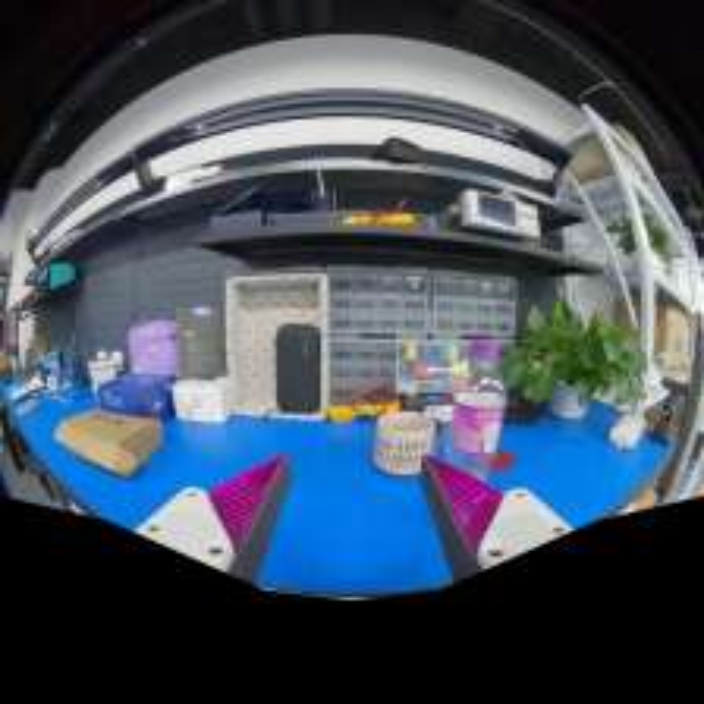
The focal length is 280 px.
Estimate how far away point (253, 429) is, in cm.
58.4
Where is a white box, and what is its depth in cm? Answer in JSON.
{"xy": [202, 400], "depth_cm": 58.5}
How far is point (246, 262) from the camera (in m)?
0.836
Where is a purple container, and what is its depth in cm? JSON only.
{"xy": [155, 350], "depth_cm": 63.1}
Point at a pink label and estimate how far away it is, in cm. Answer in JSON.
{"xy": [476, 419], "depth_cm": 25.5}
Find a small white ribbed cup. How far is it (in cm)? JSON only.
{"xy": [403, 441], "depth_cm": 39.0}
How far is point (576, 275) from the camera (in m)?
0.690
